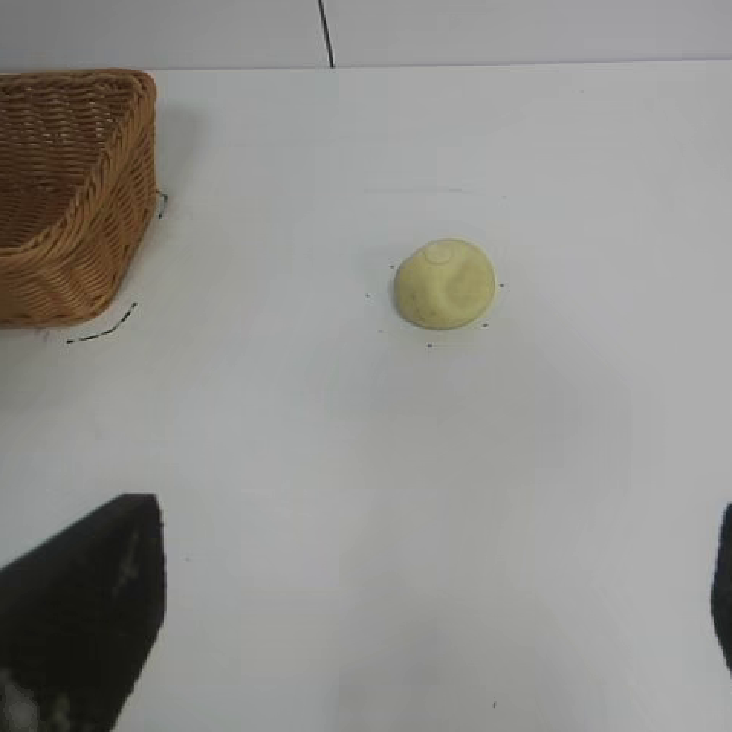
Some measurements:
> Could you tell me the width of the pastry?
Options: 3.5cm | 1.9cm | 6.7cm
6.7cm
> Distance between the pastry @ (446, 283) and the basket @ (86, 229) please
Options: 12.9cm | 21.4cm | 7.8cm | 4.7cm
21.4cm
